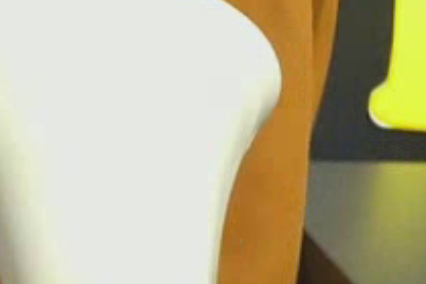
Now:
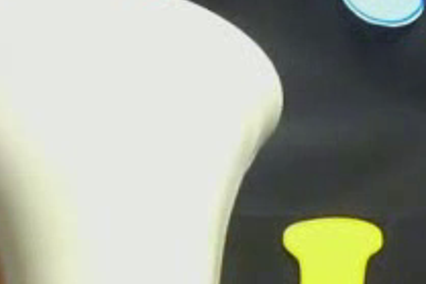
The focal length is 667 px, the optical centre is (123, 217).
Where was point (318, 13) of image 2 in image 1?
out of view
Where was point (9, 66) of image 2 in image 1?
moved
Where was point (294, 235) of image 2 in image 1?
out of view
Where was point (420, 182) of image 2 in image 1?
out of view
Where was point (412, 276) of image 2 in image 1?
out of view
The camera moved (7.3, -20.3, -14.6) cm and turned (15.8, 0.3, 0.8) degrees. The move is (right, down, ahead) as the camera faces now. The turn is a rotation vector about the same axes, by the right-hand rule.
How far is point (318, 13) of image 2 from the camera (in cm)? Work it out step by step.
Match in image 1: out of view, so can't triangulate
Depth ≈ 93.8 cm
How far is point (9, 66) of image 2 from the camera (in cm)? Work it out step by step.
Match in image 1: it moved, so can't triangulate
Depth ≈ 11.7 cm
